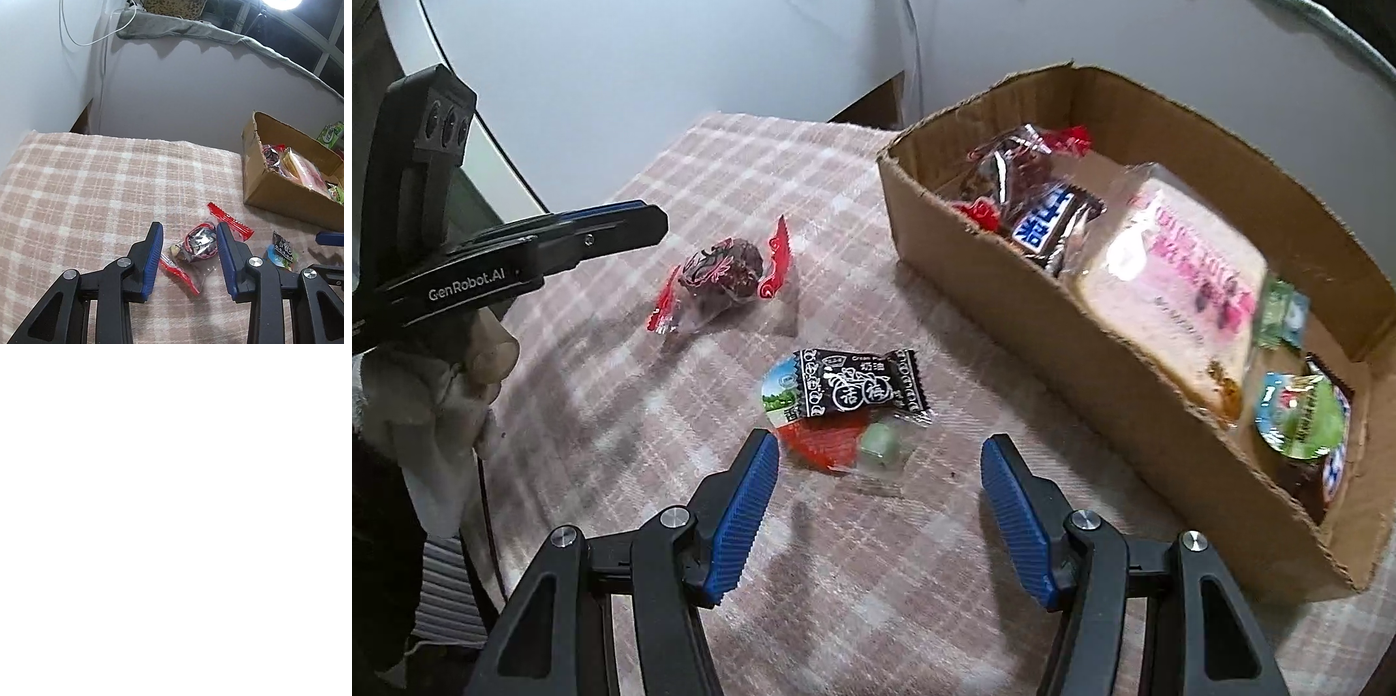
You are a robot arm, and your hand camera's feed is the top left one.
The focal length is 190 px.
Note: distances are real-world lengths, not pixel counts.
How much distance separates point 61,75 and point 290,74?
0.77 meters

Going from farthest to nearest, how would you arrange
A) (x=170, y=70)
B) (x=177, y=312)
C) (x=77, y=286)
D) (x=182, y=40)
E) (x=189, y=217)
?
(x=170, y=70)
(x=182, y=40)
(x=189, y=217)
(x=177, y=312)
(x=77, y=286)

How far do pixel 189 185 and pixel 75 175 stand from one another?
0.14 metres

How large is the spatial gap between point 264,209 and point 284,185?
0.05m

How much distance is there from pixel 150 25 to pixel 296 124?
75.5cm

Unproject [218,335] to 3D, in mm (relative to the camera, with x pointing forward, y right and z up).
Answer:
(108, 35, -140)

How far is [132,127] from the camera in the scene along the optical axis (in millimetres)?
721

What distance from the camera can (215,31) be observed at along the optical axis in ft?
1.50

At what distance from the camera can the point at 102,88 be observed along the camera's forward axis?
594mm

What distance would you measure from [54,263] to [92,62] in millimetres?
589

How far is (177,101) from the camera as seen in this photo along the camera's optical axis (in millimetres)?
652

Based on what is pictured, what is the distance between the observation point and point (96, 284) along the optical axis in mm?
67

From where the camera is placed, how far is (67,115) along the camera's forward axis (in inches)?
16.55

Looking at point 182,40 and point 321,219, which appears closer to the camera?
point 321,219

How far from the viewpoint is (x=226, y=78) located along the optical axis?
1.919ft

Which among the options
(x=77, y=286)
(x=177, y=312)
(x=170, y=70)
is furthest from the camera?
(x=170, y=70)

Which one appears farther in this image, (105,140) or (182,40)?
(182,40)

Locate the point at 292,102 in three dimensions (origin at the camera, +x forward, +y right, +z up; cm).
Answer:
(64.1, 51.4, 30.9)

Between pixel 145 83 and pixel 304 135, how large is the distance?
1.721ft

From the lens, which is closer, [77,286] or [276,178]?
[77,286]

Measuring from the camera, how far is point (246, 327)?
0.372 ft

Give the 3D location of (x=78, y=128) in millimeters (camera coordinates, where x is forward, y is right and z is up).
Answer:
(648, -368, 170)

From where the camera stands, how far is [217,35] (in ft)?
1.54
